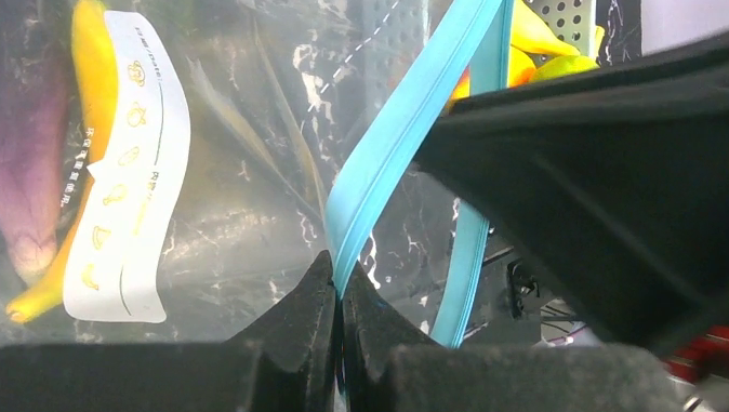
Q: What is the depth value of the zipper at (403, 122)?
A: 113 millimetres.
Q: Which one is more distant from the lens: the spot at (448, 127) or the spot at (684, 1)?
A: The spot at (684, 1).
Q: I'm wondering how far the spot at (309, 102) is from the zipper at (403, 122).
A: 263 millimetres.
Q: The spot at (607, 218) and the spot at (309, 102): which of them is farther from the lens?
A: The spot at (309, 102).
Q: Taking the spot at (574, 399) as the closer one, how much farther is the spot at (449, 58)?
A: 87 millimetres.
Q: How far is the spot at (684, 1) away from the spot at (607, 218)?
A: 727 millimetres.
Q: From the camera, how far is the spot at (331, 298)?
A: 106 millimetres.
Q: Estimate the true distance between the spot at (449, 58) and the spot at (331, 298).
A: 66 millimetres.
